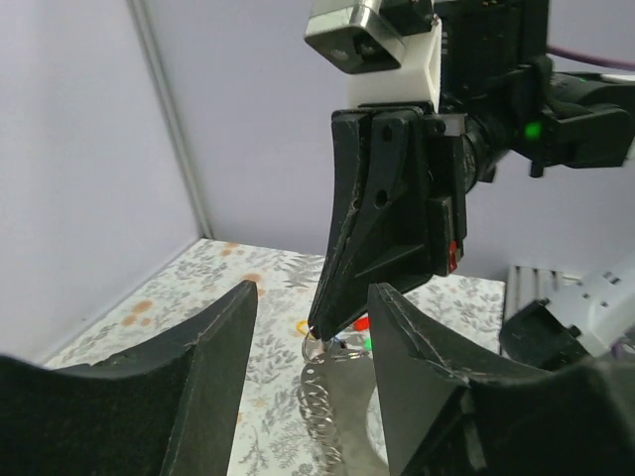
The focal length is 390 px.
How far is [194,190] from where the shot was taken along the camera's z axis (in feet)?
3.178

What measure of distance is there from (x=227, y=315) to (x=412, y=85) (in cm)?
15.7

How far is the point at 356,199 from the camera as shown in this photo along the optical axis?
21.3 centimetres

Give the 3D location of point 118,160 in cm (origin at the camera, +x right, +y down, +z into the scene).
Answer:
(-41.2, -17.0, 78.4)

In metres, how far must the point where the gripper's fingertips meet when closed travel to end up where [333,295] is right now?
0.057

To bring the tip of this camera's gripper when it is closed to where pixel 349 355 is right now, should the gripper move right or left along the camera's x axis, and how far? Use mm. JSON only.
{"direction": "right", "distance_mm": 20}

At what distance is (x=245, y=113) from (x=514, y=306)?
637mm

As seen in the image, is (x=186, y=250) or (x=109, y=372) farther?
(x=186, y=250)

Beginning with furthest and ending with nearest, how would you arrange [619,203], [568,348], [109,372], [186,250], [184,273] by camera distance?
[186,250]
[184,273]
[619,203]
[568,348]
[109,372]

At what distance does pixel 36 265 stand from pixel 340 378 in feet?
2.219

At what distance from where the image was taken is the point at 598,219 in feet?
2.108

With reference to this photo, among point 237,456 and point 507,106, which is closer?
point 507,106

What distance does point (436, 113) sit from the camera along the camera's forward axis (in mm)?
204

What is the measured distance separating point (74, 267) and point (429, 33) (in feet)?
2.493

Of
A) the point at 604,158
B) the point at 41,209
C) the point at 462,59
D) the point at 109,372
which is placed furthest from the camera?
the point at 41,209

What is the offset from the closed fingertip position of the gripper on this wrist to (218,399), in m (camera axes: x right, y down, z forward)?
(-0.022, 0.021, -0.053)

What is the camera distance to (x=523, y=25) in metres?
0.221

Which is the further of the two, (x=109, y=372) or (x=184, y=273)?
(x=184, y=273)

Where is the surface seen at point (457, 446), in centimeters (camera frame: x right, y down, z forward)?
(2.3, 3.3, 6.2)

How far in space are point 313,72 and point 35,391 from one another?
2.439ft

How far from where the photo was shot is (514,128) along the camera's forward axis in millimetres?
257

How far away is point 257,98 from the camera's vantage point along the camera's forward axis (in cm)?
78.0

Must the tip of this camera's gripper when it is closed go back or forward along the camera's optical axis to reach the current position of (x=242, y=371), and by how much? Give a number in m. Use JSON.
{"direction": "back", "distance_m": 0.024}

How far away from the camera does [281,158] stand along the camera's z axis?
83.0 centimetres

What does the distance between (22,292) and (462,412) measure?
794 mm

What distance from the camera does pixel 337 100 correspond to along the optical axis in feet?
2.345

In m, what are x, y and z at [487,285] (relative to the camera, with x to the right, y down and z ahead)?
(0.306, 0.077, 0.701)
